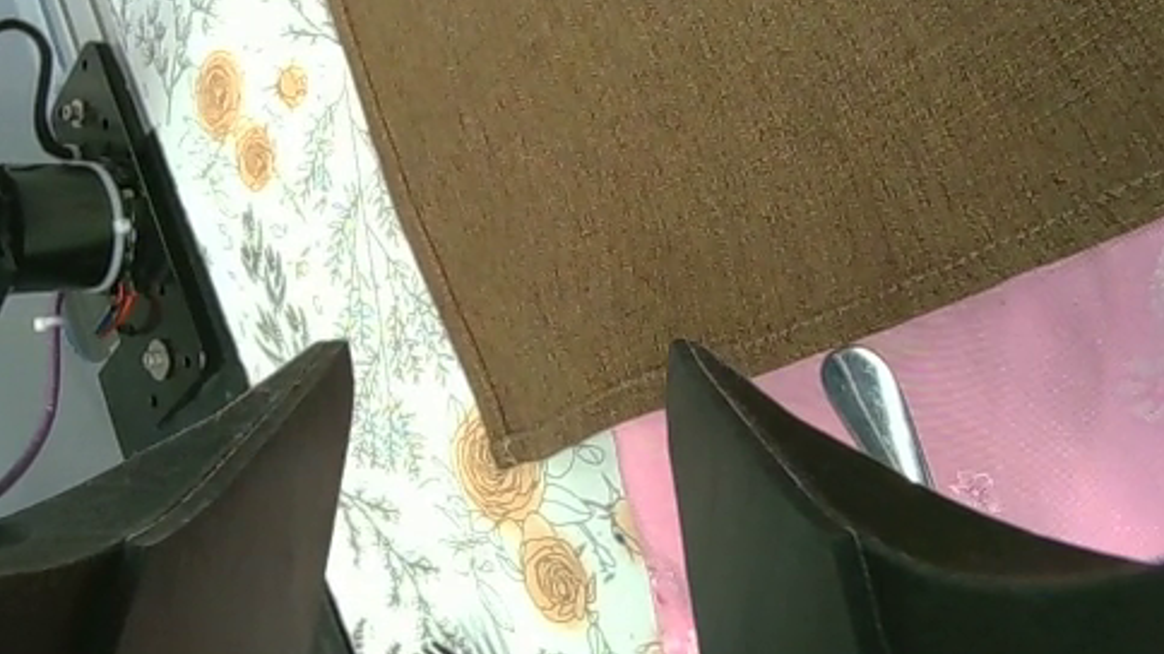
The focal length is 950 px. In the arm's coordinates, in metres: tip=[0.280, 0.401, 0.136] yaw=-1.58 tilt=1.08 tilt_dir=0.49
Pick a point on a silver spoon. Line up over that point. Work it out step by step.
Silver spoon: pixel (864, 395)
Spot straight below the gripper: (810, 323)
Gap right in the picture: about 0.012 m
Gap up in the picture: about -0.017 m
Picture right, in the arm's axes = (cos(yaw), sin(yaw)) = (cos(-1.58), sin(-1.58)) = (-0.009, -1.000)
Picture up, in the arm's axes = (-sin(yaw), cos(yaw)) = (1.000, -0.009)
Move = gap right * picture right + gap up * picture up = 0.012 * (-0.009, -1.000) + (-0.017) * (1.000, -0.009) = (-0.017, -0.012) m
Target = tip + move = (0.280, 0.401) + (-0.017, -0.012) = (0.263, 0.389) m
Length of the move = sqrt((-0.017)^2 + (-0.012)^2) = 0.021 m
Lined up to begin with (within 0.02 m)? 0.021 >= 0.02, so no
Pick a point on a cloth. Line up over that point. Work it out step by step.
Cloth: pixel (1100, 407)
Spot straight below the gripper: (810, 323)
Gap right in the picture: about 0.062 m
Gap up in the picture: about -0.014 m
Picture right, in the arm's axes = (cos(yaw), sin(yaw)) = (cos(-1.58), sin(-1.58)) = (-0.009, -1.000)
Picture up, in the arm's axes = (-sin(yaw), cos(yaw)) = (1.000, -0.009)
Move = gap right * picture right + gap up * picture up = 0.062 * (-0.009, -1.000) + (-0.014) * (1.000, -0.009) = (-0.015, -0.062) m
Target = tip + move = (0.280, 0.401) + (-0.015, -0.062) = (0.265, 0.339) m
Length of the move = sqrt((-0.015)^2 + (-0.062)^2) = 0.064 m
Lined up to begin with (within 0.02 m)? 0.064 >= 0.02, so no
